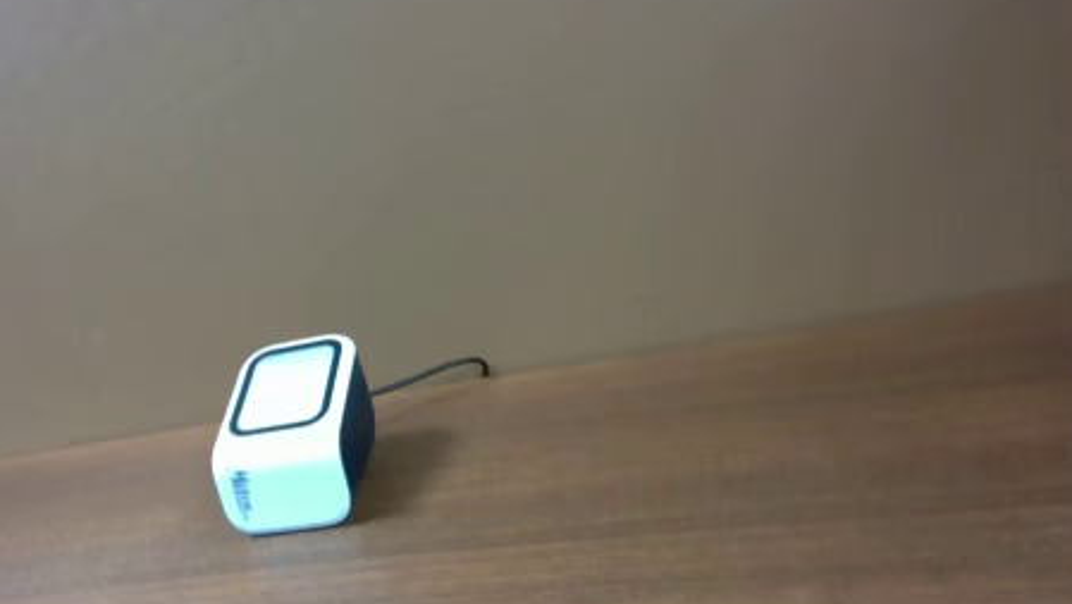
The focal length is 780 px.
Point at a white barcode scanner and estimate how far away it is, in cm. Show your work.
Location: (299, 423)
Edge pixels: (217, 446), (373, 424)
Span in pixels = sqrt((373 - 217)**2 + (446 - 424)**2) = 158 px
Real span ~ 10.3 cm
Depth = focal length * real span / span in pixels = 780 * 10.3 / 158 = 50.8 cm
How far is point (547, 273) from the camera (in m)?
0.592
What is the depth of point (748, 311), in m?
0.584
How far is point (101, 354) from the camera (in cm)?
69.0
